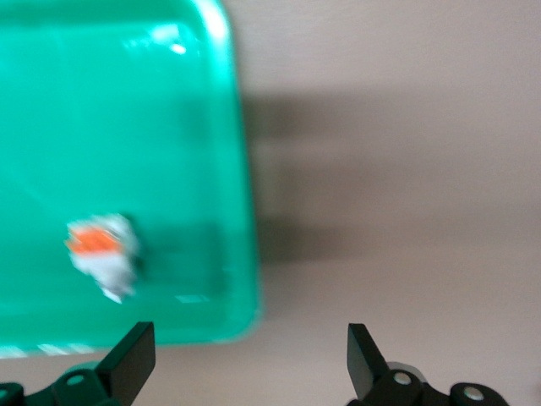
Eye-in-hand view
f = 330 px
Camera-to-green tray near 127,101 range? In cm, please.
approximately 22.3 cm

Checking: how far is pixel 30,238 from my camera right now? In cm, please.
approximately 26.5 cm

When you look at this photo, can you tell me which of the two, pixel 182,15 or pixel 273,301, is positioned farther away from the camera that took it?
pixel 273,301

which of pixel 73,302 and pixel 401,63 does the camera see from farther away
pixel 73,302

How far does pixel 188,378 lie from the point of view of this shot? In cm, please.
approximately 33.0 cm

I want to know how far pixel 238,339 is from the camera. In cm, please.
approximately 30.9 cm

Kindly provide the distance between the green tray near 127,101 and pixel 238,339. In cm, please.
approximately 22.6 cm

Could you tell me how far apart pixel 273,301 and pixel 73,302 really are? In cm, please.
approximately 17.8 cm

